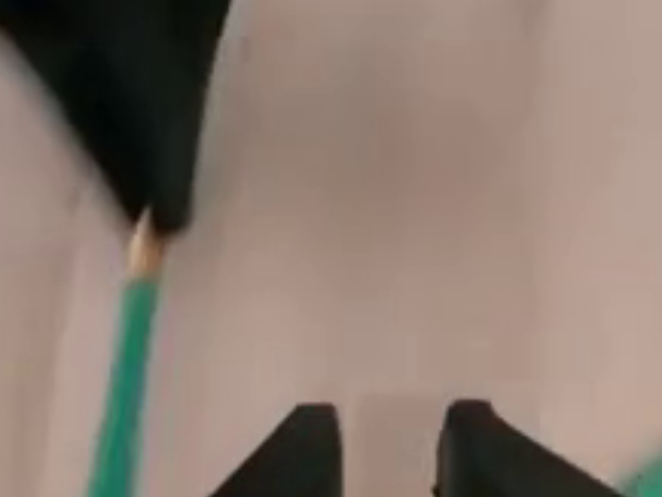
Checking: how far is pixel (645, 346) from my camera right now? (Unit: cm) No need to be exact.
27 centimeters
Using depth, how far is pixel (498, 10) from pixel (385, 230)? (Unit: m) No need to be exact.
0.07 meters
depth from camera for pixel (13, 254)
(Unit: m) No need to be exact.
0.31 meters
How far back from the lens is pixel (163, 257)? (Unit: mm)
301 millimeters
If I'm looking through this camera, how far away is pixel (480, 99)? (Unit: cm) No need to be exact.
30 centimeters
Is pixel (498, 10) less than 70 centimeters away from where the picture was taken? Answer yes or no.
yes
